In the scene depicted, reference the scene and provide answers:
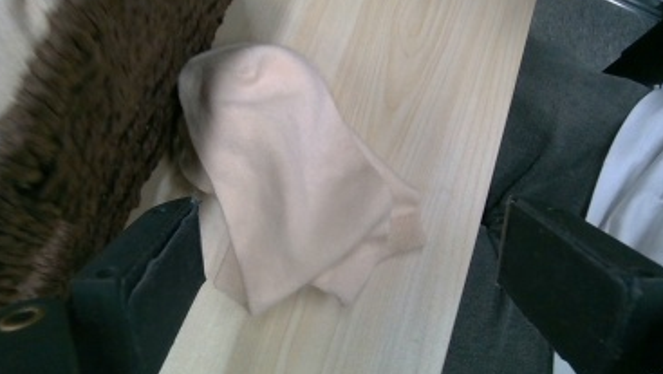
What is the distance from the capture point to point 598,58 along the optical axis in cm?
105.0

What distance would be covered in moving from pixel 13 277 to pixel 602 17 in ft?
4.414

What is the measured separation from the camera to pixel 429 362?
20.6 centimetres

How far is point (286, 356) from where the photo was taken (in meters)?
0.190

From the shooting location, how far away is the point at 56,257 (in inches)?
4.48

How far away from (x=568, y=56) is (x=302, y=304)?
31.4cm

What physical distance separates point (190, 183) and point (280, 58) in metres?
0.078

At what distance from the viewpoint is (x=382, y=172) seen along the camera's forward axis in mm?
219

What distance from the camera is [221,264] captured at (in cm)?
19.1

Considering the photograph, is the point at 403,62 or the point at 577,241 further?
the point at 403,62

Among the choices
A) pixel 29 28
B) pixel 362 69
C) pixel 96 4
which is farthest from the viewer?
pixel 362 69

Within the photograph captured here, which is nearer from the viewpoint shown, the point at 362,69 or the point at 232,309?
the point at 232,309

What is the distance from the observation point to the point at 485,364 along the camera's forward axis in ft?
0.922

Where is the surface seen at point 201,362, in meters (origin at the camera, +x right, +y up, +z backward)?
(-0.062, -0.083, -0.181)

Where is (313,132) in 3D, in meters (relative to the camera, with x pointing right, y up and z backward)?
(-0.010, 0.029, -0.211)

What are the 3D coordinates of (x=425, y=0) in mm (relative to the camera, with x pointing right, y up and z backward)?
(58, 115, -246)

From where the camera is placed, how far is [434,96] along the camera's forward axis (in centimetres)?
23.5

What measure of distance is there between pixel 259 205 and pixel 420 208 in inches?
3.48

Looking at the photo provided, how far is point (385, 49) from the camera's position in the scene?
9.18 inches

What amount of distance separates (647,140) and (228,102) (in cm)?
31.9

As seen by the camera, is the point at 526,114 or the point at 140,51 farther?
the point at 526,114

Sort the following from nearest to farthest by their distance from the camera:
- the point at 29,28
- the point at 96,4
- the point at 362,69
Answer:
the point at 96,4, the point at 29,28, the point at 362,69

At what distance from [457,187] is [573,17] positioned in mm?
1088
